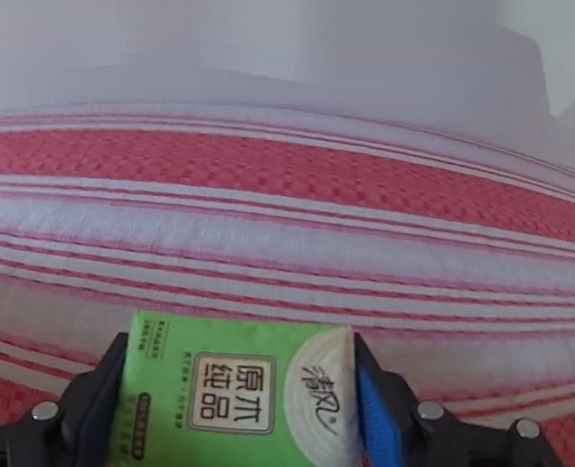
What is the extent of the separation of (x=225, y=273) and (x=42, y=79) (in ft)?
0.794

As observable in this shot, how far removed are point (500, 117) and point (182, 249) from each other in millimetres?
303

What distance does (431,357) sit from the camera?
0.159m

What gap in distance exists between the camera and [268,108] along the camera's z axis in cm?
28.6

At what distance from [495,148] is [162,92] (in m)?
0.309

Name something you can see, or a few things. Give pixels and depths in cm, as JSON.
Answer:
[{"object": "tissue pack", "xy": [242, 399], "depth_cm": 8.3}]

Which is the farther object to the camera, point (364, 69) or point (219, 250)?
point (364, 69)

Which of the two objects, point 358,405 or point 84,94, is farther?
point 84,94

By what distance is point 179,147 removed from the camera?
238 mm

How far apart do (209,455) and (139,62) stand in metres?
0.271

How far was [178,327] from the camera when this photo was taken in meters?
0.091

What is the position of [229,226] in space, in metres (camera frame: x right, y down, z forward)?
(-0.031, -0.004, 0.195)

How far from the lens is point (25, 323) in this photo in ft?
0.450

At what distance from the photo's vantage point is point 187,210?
0.199 meters

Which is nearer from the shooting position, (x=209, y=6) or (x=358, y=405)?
(x=358, y=405)

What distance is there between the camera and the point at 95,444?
0.203 ft

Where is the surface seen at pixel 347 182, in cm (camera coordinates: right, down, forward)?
(4.0, -3.4, 23.5)

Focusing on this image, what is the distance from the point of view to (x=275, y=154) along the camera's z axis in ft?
0.802
